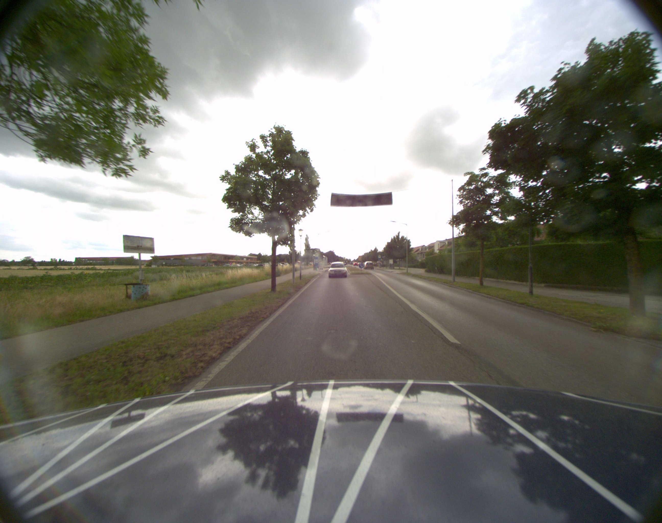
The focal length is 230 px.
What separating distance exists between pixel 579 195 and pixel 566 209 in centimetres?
39

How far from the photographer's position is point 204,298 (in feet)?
37.4

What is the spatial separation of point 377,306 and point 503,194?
9.51 m

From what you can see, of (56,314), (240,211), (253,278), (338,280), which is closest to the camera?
(56,314)

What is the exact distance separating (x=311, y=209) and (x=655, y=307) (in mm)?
13314

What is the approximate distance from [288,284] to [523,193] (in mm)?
13458

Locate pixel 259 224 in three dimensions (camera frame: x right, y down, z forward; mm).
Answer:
(-3647, -1990, 11624)

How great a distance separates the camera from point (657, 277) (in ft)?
31.1

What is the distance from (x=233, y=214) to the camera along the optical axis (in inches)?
379

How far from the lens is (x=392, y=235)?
44.8m

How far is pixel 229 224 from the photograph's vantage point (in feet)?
34.1

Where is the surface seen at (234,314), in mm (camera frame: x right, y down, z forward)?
(-3161, 1607, 7478)

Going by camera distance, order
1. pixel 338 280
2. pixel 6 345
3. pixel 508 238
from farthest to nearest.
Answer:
pixel 508 238
pixel 338 280
pixel 6 345

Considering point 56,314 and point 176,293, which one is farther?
point 176,293

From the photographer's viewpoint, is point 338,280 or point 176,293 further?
point 338,280

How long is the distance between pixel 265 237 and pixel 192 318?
466cm

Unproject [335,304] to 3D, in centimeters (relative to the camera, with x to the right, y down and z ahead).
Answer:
(11, 154, 900)

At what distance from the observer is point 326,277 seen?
77.0ft

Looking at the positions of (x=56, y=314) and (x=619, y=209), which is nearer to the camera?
(x=619, y=209)

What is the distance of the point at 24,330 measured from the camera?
19.1 ft

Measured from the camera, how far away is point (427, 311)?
7.33 metres

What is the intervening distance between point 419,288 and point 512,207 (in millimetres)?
7051

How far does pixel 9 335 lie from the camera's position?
545 cm
